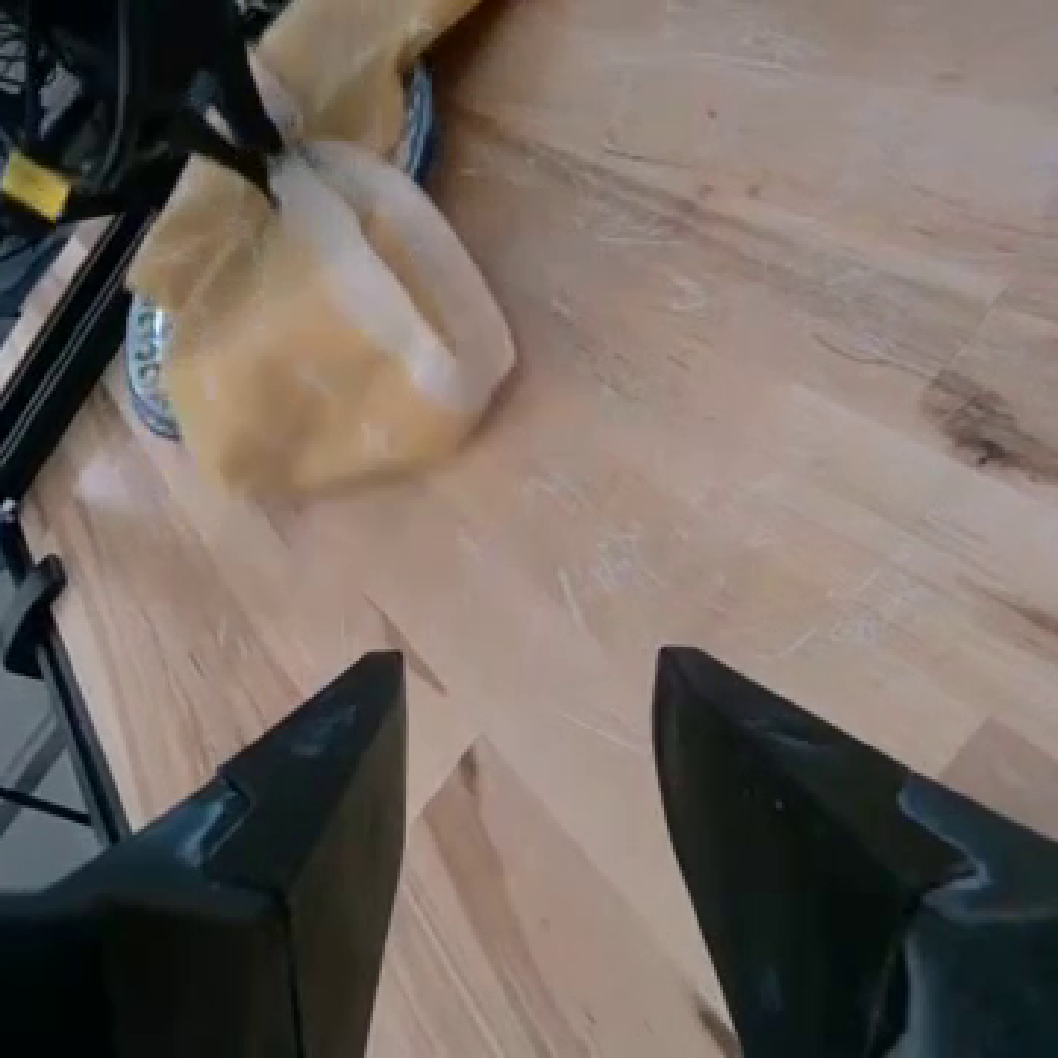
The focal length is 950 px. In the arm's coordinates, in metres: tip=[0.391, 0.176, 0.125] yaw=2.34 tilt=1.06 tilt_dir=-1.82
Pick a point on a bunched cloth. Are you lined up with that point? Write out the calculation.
Bunched cloth: pixel (324, 310)
Spot straight below the gripper: (935, 830)
Error right in the image: about -0.148 m
Error up in the image: about 0.186 m
Image right, in the arm's axes = (cos(yaw), sin(yaw)) = (cos(2.34), sin(2.34)) = (-0.696, 0.718)
Image up, in the arm's axes = (-sin(yaw), cos(yaw)) = (-0.718, -0.696)
Move = error right * image right + error up * image up = -0.148 * (-0.696, 0.718) + 0.186 * (-0.718, -0.696) = (-0.031, -0.236) m
Target = tip + move = (0.391, 0.176) + (-0.031, -0.236) = (0.360, -0.060) m
Distance to move = sqrt((-0.031)^2 + (-0.236)^2) = 0.238 m
Lined up (within 0.02 m)? 0.238 >= 0.02, so no
